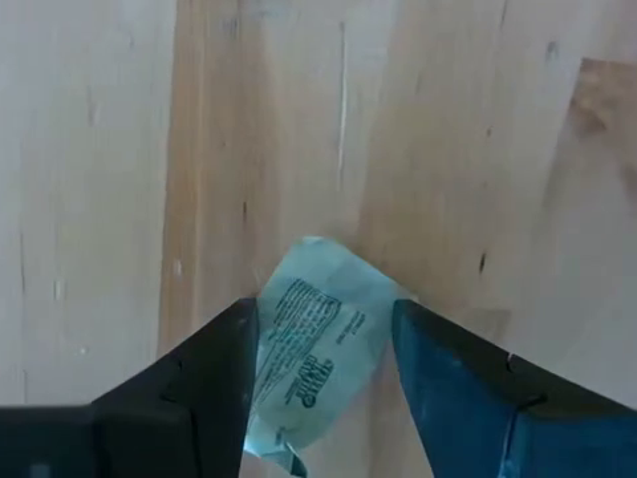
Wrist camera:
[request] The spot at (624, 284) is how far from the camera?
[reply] It's roughly 11.4cm from the lens.
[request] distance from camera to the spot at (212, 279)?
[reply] Depth: 10.2cm.
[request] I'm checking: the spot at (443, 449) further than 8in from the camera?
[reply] No
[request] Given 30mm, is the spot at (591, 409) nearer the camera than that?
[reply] No
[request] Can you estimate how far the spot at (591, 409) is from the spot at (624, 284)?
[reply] That's roughly 7.0cm.
